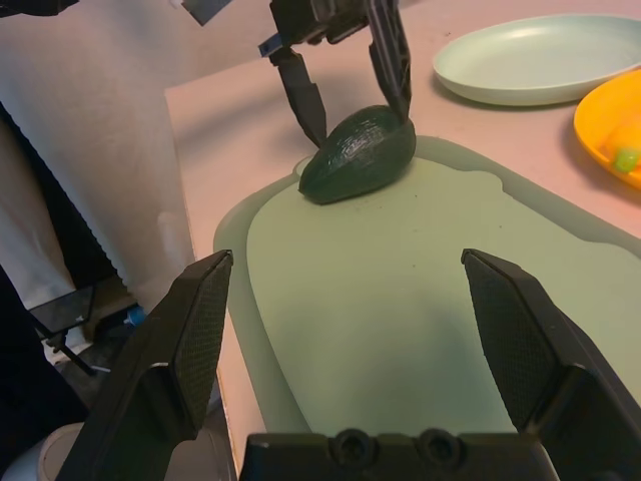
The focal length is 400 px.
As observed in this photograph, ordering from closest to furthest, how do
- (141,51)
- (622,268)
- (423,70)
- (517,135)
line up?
(622,268)
(517,135)
(423,70)
(141,51)

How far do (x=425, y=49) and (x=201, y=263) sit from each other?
527 mm

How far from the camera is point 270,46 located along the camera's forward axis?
0.961 feet

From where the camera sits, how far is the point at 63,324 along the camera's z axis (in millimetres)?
1091

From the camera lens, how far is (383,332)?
211mm

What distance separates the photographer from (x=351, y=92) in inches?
18.90

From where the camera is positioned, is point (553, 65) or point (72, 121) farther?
point (72, 121)

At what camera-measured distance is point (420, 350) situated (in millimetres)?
198

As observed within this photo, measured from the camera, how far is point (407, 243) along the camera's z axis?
0.845ft

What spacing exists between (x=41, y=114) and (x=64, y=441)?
0.81 m

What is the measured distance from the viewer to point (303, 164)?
1.217 ft

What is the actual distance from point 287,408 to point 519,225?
0.17 meters

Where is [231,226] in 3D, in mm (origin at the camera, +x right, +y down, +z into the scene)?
(-67, -11, 322)

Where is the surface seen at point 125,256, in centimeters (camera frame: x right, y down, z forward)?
(-56.4, 4.6, 117.8)

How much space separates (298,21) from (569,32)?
350 mm

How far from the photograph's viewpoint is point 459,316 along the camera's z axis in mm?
207

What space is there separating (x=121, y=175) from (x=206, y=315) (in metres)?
1.08

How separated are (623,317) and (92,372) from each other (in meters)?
1.34

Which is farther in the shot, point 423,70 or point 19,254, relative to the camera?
point 19,254

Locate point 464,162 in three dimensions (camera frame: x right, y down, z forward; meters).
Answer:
(0.119, -0.062, 0.311)

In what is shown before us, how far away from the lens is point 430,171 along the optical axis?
310 millimetres

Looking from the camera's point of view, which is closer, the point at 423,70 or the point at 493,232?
the point at 493,232

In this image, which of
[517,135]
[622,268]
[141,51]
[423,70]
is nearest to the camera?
[622,268]
